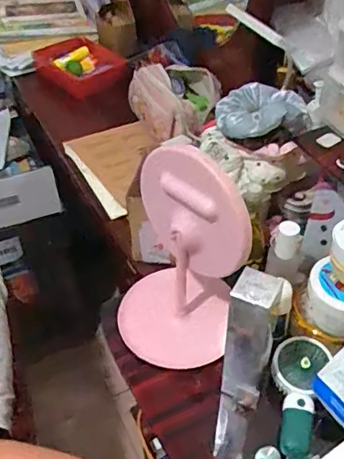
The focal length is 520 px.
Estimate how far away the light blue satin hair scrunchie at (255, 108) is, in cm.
73.4
